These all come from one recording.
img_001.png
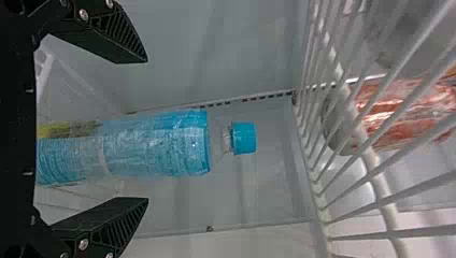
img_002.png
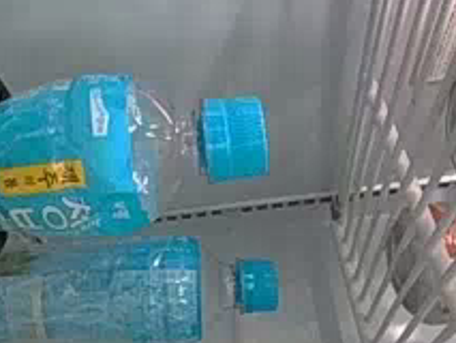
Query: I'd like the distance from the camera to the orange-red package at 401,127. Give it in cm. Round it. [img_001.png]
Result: around 19 centimetres
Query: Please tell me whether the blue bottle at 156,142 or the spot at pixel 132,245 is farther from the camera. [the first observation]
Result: the spot at pixel 132,245
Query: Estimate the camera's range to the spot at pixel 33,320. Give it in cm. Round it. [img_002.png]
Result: around 24 centimetres
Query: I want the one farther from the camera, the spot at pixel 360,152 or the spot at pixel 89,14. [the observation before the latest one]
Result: the spot at pixel 360,152
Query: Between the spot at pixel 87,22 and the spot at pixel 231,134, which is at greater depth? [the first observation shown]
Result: the spot at pixel 231,134
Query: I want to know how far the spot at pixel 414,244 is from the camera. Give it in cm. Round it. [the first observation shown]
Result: around 28 centimetres
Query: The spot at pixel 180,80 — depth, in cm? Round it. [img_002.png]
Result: around 30 centimetres
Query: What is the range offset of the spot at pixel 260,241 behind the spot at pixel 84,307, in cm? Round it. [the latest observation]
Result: around 20 centimetres
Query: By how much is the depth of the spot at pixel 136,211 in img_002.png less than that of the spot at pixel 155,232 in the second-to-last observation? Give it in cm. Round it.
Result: 22 centimetres
